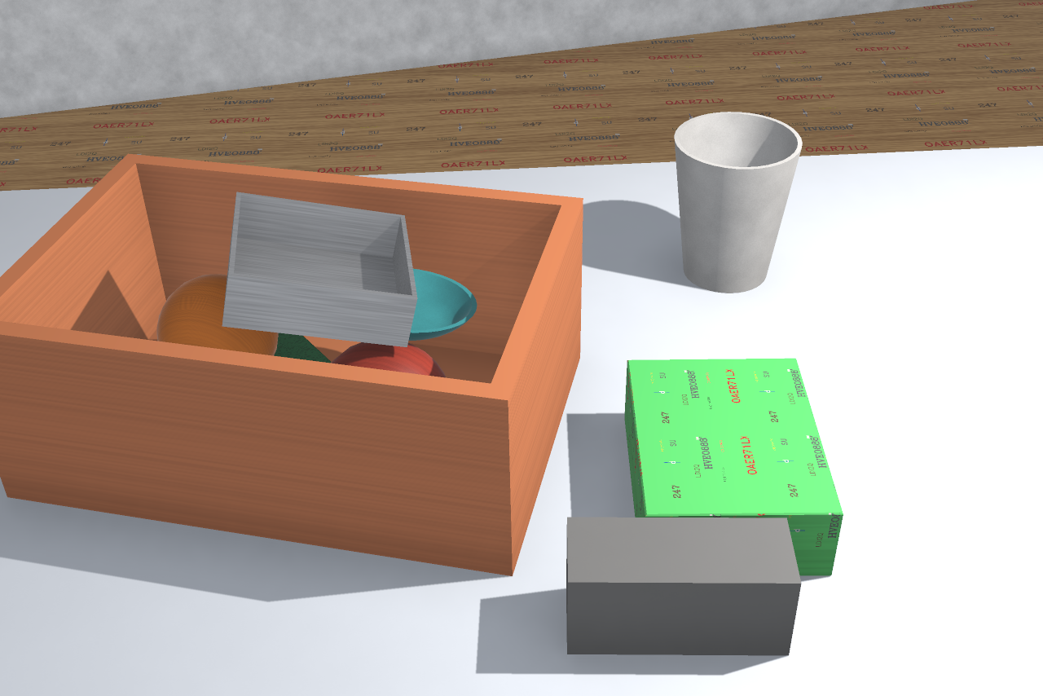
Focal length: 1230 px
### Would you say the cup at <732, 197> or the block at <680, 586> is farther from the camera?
the cup

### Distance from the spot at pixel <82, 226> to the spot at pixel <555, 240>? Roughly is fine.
approx. 0.28 m

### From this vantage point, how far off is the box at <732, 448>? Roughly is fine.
approx. 0.67 m

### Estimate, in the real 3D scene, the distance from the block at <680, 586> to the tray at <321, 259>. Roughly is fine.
approx. 0.30 m

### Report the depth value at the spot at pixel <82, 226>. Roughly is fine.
approx. 0.74 m

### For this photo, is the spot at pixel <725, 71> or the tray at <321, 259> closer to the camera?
the tray at <321, 259>

